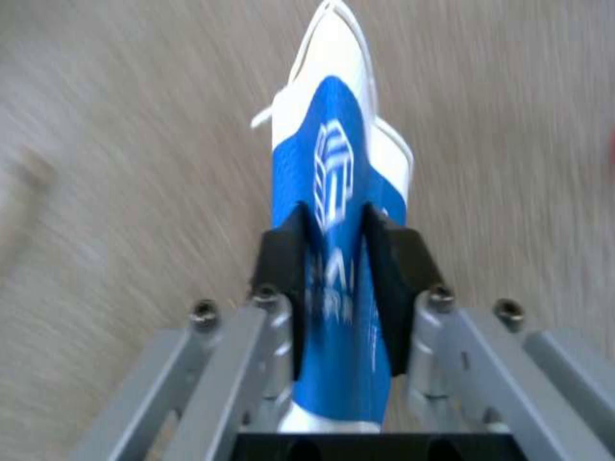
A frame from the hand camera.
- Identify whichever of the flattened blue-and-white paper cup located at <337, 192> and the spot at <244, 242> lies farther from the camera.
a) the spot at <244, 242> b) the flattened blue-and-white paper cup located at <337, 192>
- a
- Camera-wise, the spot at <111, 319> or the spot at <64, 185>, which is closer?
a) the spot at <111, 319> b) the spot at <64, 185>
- a
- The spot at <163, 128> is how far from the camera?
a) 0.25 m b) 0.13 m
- a
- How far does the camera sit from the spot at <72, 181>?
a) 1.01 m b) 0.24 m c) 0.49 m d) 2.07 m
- b
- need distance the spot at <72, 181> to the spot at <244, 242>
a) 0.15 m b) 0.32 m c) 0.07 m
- a
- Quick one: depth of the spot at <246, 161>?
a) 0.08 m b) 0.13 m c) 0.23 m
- c
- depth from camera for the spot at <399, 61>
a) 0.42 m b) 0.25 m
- b
